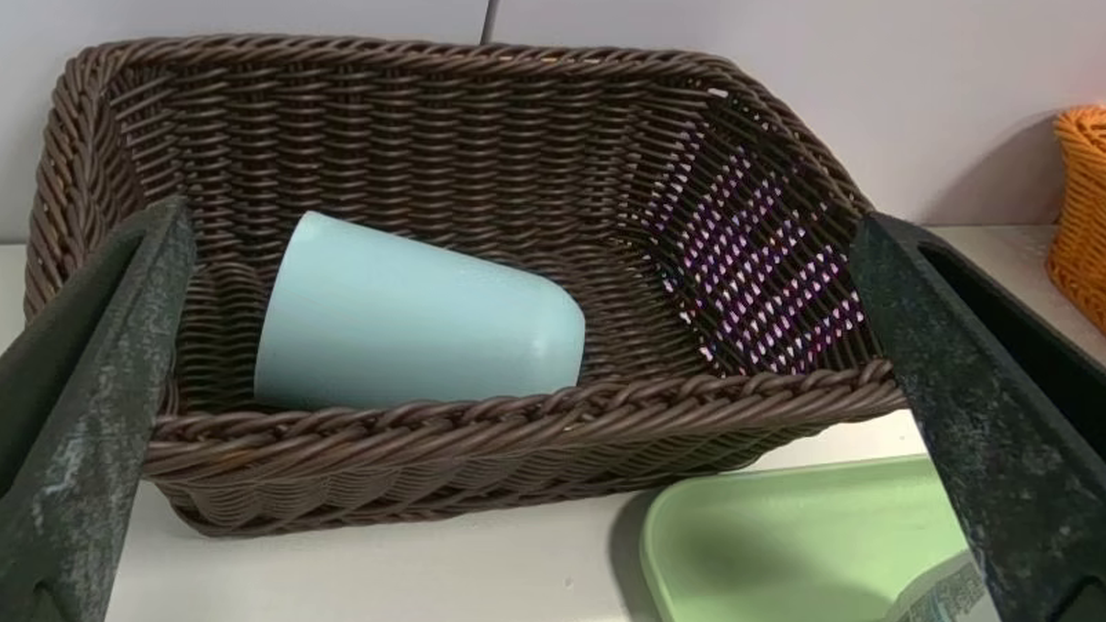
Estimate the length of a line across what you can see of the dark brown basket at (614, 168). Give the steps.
Real size ~ 18.6 cm
Edge pixels: (436, 45), (478, 507)
Size in pixels = sqrt((478 - 436)**2 + (507 - 45)**2) = 464 px
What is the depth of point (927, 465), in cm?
37.4
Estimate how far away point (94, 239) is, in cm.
27.8
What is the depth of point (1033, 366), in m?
0.092
